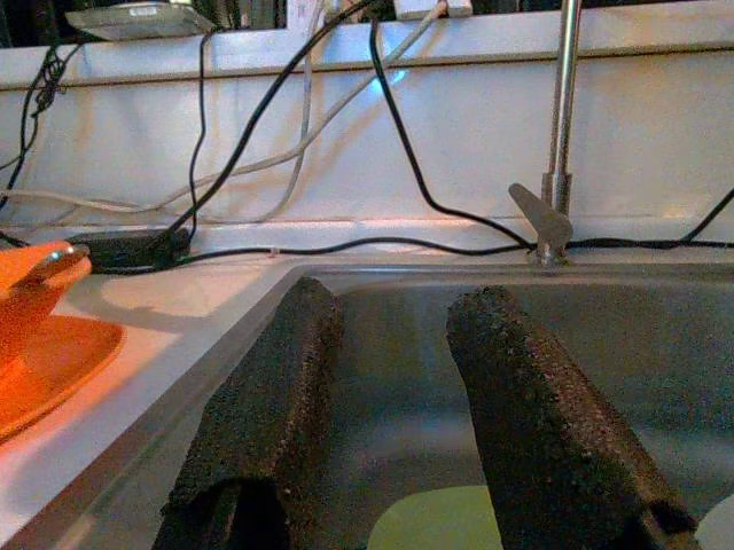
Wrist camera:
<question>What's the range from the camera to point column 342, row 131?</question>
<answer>Depth: 49.4 centimeters.</answer>
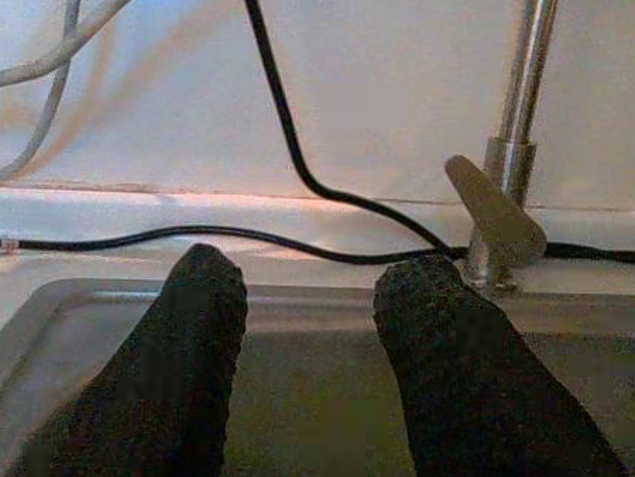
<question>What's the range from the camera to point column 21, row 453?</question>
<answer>Depth: 18.4 centimeters.</answer>
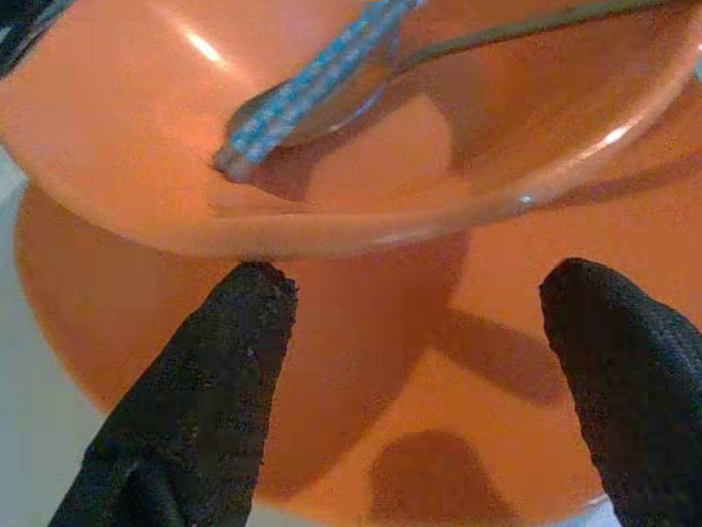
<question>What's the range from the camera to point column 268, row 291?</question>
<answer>Depth: 8.8 centimeters.</answer>
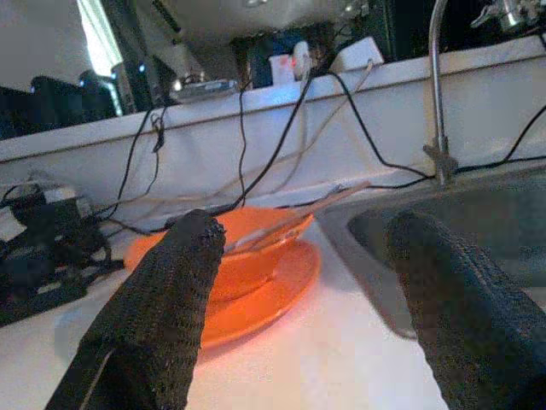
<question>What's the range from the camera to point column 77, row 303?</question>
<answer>Depth: 42.5 centimeters.</answer>
